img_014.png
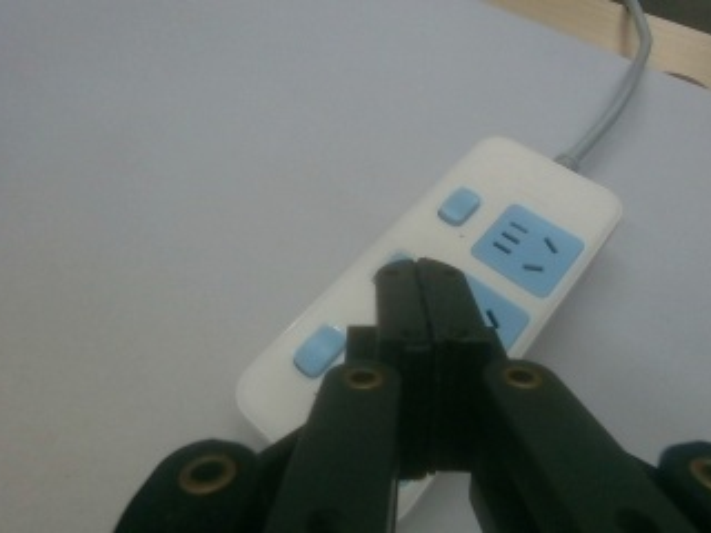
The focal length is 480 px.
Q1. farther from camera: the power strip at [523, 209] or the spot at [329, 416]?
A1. power strip at [523, 209]

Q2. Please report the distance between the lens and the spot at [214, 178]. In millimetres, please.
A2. 253

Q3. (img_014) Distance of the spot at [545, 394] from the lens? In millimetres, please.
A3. 66

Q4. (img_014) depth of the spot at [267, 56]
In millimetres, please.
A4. 306

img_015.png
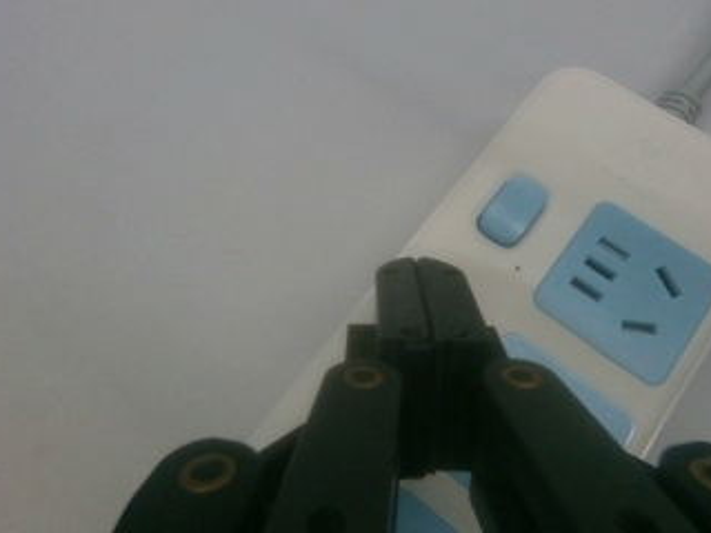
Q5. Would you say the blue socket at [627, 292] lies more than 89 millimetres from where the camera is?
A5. Yes

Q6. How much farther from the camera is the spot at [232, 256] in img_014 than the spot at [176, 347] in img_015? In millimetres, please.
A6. 81

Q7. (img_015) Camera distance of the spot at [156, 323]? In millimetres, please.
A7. 149

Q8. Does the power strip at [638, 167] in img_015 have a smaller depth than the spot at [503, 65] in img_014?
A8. Yes

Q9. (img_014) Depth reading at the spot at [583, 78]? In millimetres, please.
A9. 286

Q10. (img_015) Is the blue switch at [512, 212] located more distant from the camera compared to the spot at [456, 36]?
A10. No

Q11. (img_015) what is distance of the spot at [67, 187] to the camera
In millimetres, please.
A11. 165

